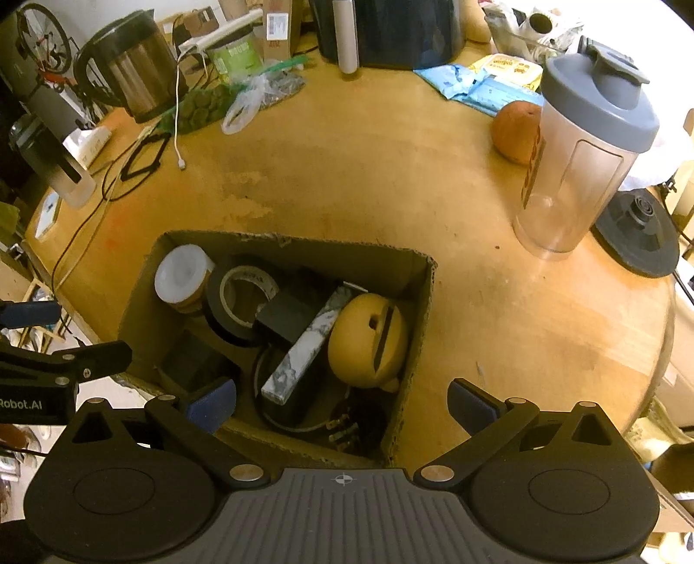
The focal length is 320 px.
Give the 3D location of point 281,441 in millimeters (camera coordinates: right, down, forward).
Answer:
(-37, 83, 179)

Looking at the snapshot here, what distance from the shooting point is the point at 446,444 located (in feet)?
0.720

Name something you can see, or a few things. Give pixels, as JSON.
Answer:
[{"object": "black ring", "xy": [271, 419]}, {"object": "box", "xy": [417, 313]}]

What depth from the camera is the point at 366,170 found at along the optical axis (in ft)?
1.143

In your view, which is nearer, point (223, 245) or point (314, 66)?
point (223, 245)

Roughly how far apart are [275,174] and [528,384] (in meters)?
0.354

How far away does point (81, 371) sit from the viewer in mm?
117

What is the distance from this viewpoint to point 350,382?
0.695 ft

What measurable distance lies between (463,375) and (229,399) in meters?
0.187

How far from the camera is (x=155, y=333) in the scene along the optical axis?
0.857 ft

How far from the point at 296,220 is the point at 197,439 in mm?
293

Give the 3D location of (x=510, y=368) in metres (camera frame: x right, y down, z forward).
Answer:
(0.135, 0.053, 0.234)

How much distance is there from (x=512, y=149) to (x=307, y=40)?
1.950ft

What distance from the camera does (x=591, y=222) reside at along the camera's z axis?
206 mm

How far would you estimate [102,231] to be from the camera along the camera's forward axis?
408 mm

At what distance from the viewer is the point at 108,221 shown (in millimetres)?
412

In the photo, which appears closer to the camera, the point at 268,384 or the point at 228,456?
the point at 228,456

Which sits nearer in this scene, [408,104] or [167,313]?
[167,313]
